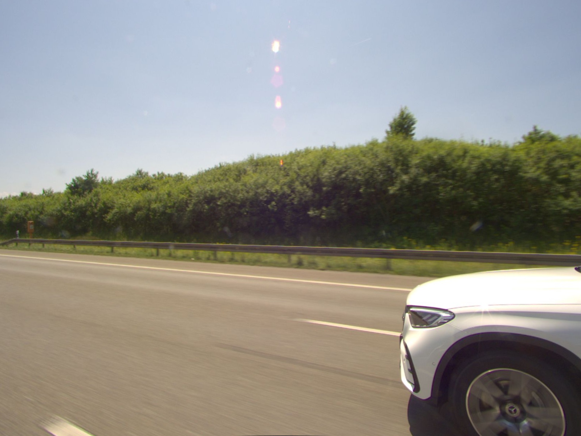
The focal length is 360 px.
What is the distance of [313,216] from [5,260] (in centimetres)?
1630

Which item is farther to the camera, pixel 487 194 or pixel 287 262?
pixel 487 194

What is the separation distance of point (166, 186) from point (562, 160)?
3237 centimetres

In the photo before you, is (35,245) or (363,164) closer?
(363,164)

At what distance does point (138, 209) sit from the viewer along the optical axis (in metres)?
34.2

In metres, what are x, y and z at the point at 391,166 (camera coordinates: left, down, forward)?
(-5.92, -2.92, 21.14)

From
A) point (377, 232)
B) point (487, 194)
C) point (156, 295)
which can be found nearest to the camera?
point (156, 295)

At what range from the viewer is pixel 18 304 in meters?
6.82

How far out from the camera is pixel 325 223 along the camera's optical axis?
85.0 feet

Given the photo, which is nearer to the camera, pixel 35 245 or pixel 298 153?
pixel 35 245

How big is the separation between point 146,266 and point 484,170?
57.6ft

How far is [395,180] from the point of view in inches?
880

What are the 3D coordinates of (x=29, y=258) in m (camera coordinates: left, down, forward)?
(12.82, 1.89, 17.17)

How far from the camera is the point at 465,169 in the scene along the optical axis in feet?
62.8

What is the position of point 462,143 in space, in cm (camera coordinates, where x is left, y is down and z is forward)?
(-1000, -418, 2115)

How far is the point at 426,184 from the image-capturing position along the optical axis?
2009 centimetres

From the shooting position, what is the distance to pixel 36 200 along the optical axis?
45.8 metres

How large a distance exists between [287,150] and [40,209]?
2967cm

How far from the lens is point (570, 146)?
19010 millimetres

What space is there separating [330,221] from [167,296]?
19593 millimetres

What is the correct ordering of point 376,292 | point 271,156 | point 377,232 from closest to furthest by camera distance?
1. point 376,292
2. point 377,232
3. point 271,156

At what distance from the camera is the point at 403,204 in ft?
68.9

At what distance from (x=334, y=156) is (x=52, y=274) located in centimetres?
1975
